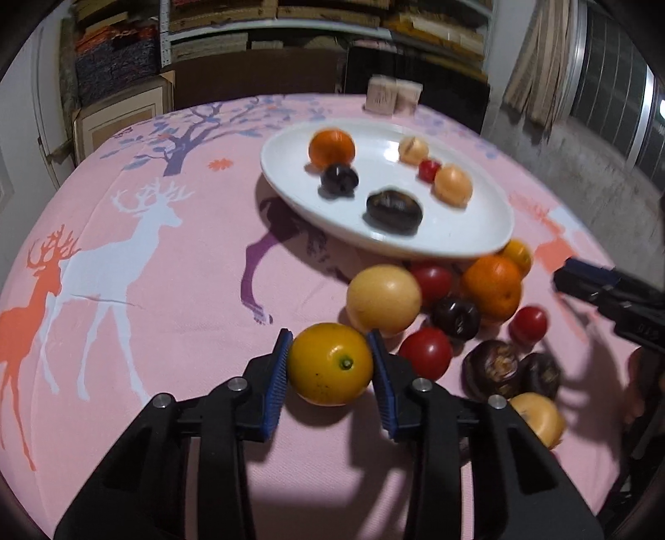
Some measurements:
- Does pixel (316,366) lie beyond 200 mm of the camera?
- no
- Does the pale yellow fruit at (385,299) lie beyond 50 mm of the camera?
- yes
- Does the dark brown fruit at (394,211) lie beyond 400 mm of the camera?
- no
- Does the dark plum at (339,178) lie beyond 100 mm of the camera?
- yes
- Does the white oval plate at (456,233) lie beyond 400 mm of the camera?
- no
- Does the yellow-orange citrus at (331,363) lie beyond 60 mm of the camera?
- yes
